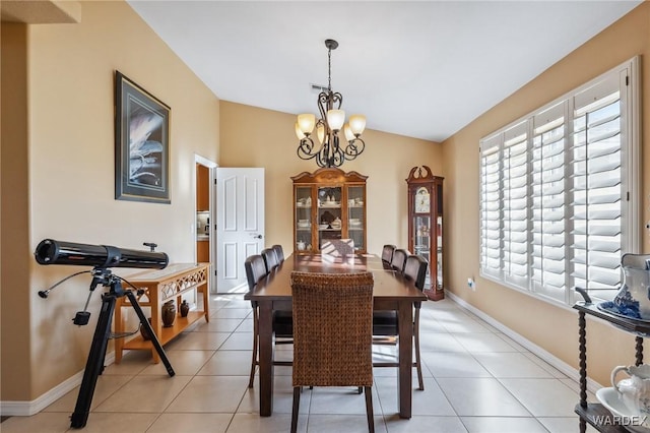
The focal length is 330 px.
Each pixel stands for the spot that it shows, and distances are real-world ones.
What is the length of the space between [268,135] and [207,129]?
36.3 inches

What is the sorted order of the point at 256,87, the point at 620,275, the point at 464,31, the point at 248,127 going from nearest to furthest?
the point at 620,275 → the point at 464,31 → the point at 256,87 → the point at 248,127

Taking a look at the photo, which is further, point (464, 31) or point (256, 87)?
point (256, 87)

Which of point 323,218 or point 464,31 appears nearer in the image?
point 464,31

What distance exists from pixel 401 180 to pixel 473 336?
104 inches

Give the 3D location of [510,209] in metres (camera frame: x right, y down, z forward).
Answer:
(1.77, -0.06, 3.13)

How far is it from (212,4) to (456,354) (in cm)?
354

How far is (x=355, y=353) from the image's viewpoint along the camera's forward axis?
171cm

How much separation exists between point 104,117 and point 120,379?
77.9 inches

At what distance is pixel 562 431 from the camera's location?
1.78 meters

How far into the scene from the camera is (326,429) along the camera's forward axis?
1.82 meters

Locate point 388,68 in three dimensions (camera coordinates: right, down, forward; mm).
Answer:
(607, -1414, 3139)

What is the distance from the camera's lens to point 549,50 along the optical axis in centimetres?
239

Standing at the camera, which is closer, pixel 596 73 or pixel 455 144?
pixel 596 73

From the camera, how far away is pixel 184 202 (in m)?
3.94

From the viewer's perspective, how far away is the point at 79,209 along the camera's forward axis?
2.32m

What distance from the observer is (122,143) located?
2.75 metres

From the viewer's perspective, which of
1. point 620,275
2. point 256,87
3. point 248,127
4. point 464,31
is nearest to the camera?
point 620,275

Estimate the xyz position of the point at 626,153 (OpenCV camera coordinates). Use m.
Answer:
(1.76, -0.37, 1.92)

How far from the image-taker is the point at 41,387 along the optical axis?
6.62ft

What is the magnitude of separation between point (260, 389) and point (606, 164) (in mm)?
2522

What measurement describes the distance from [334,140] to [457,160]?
2.35 m

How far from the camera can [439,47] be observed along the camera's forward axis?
2615 millimetres
